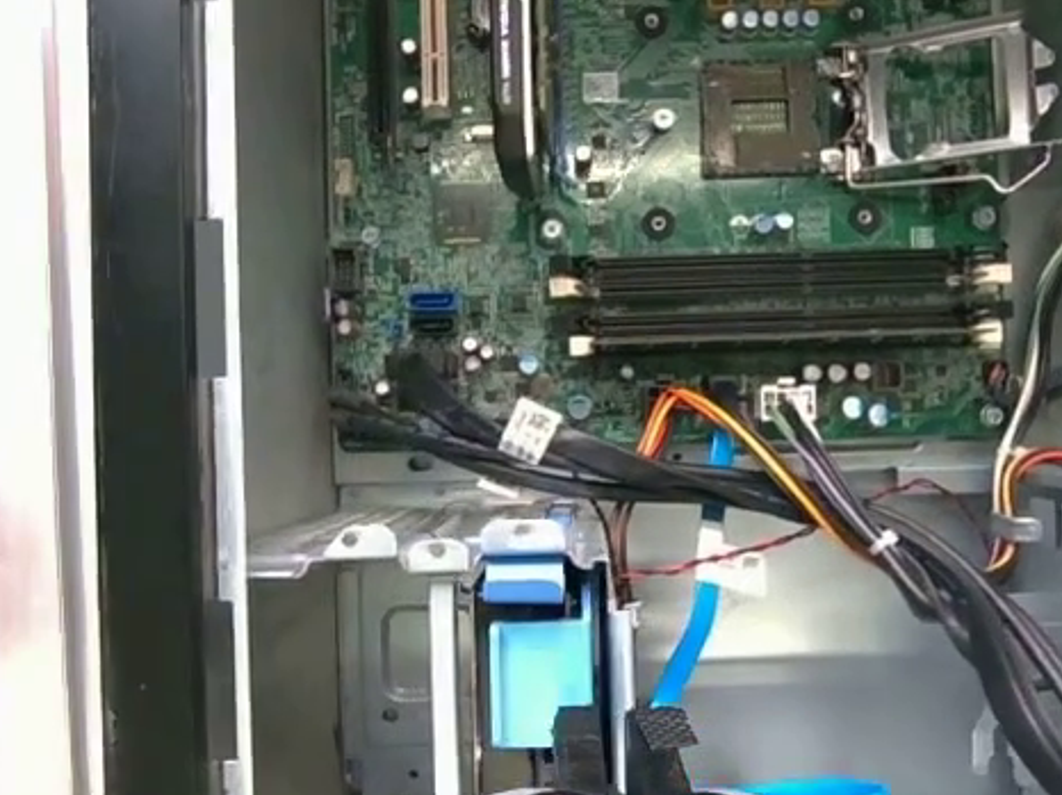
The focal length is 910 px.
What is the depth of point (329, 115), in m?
0.34
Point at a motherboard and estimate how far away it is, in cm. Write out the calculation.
Location: (636, 153)
Edge pixels: (327, 143), (1006, 143)
Apparent size = 1006 - 327 = 679 px
Real size ≈ 24.1 cm
Depth = focal length × real size / apparent size = 910 × 24.1 / 679 = 32.3 cm
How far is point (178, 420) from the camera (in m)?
0.17
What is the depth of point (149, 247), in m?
0.18
